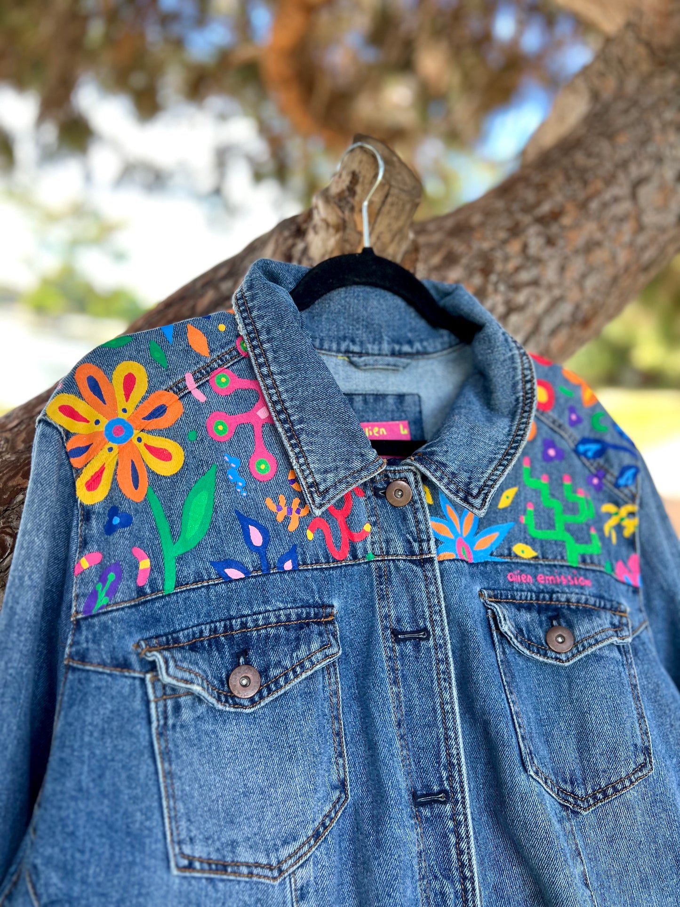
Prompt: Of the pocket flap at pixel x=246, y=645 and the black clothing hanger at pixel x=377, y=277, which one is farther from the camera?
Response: the black clothing hanger

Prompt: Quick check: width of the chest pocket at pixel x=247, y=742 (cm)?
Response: about 11.1 cm

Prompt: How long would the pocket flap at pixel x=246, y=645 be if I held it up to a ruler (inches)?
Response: about 4.7 in

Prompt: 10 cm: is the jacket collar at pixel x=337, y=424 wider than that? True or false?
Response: true

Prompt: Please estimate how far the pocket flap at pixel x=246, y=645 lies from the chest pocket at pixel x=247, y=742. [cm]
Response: about 5.6 cm

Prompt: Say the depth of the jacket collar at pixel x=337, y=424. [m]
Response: about 0.602 m

